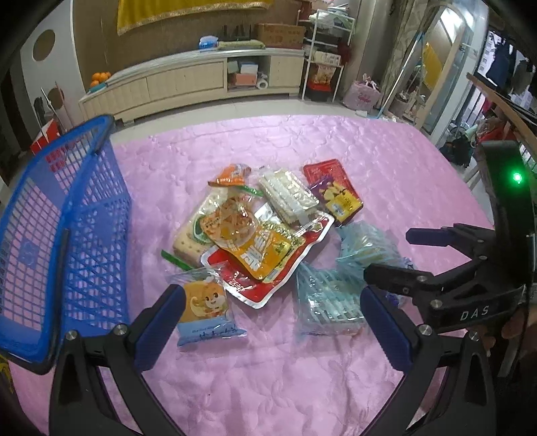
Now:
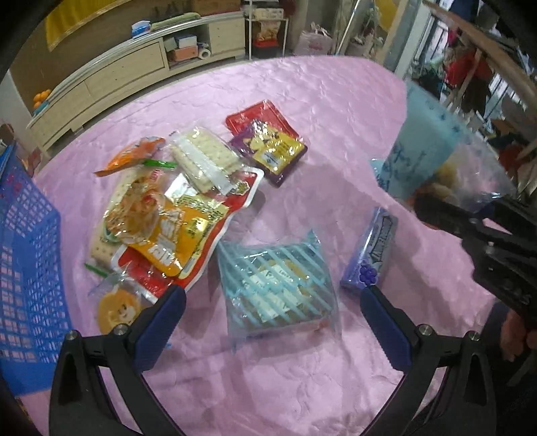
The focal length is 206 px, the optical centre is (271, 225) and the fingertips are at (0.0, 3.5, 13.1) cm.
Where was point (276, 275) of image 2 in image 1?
[341, 289]
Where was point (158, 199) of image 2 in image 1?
[253, 218]
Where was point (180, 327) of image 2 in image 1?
[251, 320]
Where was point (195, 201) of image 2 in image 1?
[280, 228]
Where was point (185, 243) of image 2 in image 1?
[272, 258]
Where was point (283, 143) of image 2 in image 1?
[347, 199]
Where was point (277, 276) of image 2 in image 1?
[341, 290]
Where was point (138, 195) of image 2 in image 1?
[234, 210]
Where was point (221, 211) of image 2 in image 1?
[300, 240]
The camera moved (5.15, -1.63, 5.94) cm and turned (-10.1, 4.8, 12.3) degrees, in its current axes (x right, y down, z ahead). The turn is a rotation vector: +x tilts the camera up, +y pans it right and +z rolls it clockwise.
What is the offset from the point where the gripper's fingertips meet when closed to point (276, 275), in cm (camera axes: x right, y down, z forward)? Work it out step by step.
Same point in image 1: (341, 289)
Lens distortion: too large to triangulate
Depth ≈ 11.8 cm
Right of the camera = (x - centre x) × depth / focal length = (276 - 271) × 11.8 / 206 = 0.3 cm
Down from the camera = (y - centre y) × depth / focal length = (275 - 225) × 11.8 / 206 = 2.9 cm
From the fingertips = (right, down, depth) - fingertips = (0.3, 2.9, 11.8) - (0.0, 3.5, 13.1) = (0.3, -0.6, -1.3) cm
Between the fingers? yes
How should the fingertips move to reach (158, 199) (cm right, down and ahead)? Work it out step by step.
Same point in image 1: (253, 218)
Lens distortion: too large to triangulate
Depth ≈ 15.3 cm
Right of the camera ≈ -9.5 cm
Down from the camera ≈ -2.2 cm
From the fingertips = (right, down, depth) - fingertips = (-9.5, -2.2, 15.3) - (0.0, 3.5, 13.1) = (-9.5, -5.7, 2.2) cm
Between the fingers? no
